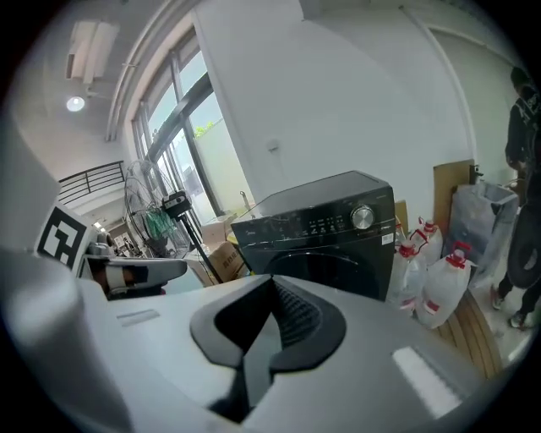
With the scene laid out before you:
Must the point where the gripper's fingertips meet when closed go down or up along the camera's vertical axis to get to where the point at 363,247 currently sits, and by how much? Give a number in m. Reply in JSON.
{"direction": "down", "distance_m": 0.052}

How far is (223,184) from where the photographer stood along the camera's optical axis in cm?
176.2

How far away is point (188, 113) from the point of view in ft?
4.96

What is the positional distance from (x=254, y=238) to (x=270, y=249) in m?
0.07

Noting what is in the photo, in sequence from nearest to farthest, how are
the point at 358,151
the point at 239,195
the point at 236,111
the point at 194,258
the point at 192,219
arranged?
the point at 358,151, the point at 236,111, the point at 194,258, the point at 239,195, the point at 192,219

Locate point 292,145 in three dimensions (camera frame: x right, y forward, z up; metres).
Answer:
(0.158, 0.978, 0.556)

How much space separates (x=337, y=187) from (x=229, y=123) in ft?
3.99

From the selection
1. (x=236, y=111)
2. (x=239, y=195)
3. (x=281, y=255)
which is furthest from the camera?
(x=239, y=195)

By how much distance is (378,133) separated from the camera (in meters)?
0.69

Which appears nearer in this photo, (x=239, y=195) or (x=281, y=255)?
(x=281, y=255)

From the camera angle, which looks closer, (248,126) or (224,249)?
(248,126)

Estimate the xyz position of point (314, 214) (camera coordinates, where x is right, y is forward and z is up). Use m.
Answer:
(0.118, 0.355, -0.004)

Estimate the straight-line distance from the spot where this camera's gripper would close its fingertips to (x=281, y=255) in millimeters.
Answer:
375

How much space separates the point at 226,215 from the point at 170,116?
2.09m

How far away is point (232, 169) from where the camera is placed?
1593mm

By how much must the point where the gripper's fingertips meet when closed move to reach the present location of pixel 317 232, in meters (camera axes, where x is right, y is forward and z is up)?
(0.141, 0.263, -0.007)

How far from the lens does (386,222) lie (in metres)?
0.29

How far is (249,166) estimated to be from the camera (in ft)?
3.88

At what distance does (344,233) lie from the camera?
340 mm

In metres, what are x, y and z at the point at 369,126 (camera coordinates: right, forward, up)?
(0.712, 0.693, 0.637)

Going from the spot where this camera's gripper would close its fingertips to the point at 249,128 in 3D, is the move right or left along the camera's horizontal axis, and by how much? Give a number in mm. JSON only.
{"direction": "left", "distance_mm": 207}

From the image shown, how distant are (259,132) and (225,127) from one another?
0.72 metres

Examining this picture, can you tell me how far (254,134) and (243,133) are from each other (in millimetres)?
119

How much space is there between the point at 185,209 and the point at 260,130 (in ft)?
2.95

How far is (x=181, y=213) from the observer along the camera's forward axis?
79.2 cm

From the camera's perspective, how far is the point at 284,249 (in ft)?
1.46
